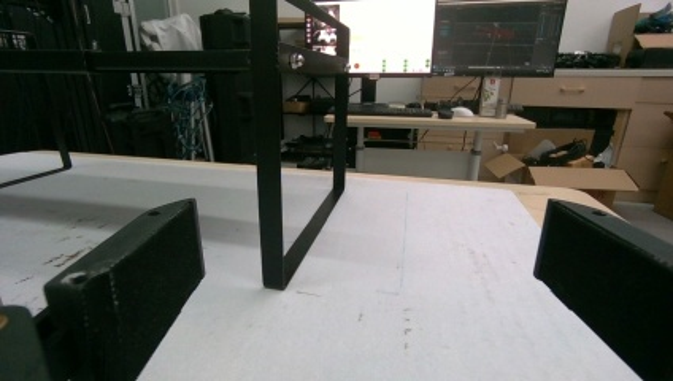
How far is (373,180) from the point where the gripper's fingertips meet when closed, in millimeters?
342

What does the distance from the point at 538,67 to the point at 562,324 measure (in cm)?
162.3

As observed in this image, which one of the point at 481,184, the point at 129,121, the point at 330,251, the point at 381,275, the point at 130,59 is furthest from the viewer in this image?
the point at 129,121

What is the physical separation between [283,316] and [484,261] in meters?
0.158

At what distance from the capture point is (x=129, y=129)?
70.01 inches

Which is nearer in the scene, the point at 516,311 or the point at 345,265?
the point at 516,311

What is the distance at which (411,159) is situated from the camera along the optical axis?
1776 mm

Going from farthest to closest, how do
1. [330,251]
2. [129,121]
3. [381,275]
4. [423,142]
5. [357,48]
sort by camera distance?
1. [423,142]
2. [129,121]
3. [357,48]
4. [330,251]
5. [381,275]

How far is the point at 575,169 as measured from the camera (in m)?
1.695

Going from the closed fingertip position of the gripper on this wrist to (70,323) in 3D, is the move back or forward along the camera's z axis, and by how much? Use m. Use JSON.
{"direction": "back", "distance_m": 0.060}

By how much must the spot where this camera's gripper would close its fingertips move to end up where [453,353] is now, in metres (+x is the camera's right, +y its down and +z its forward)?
(0.051, 0.078, 0.064)

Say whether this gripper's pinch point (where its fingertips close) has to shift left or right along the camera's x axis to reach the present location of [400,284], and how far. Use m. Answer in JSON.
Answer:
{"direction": "right", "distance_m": 0.035}

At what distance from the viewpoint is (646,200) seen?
2.147m

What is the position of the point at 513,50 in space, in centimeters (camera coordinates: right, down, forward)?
(77.4, -60.9, 149.5)

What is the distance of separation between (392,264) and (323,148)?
2815mm

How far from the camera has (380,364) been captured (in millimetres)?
170

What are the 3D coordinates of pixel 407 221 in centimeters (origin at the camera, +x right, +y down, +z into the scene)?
(6.8, 3.1, 33.0)

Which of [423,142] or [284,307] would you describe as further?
[423,142]

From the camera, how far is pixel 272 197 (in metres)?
0.202

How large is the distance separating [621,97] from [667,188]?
1.917 feet

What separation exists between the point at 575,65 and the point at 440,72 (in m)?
1.322

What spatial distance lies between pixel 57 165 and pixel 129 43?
2133mm

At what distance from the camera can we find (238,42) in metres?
2.354

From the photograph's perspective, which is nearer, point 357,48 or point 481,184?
point 481,184

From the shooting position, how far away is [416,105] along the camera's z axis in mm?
1622

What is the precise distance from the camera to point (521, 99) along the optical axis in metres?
2.102

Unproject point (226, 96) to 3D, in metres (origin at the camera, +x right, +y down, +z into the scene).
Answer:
(-0.752, -0.639, 2.355)
